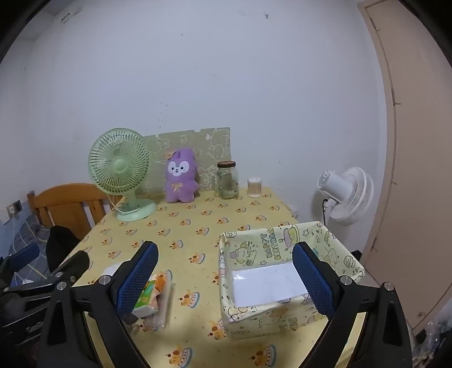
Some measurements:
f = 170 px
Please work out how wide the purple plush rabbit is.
123 millimeters
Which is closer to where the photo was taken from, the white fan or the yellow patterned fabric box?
the yellow patterned fabric box
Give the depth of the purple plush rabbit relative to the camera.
672 millimeters
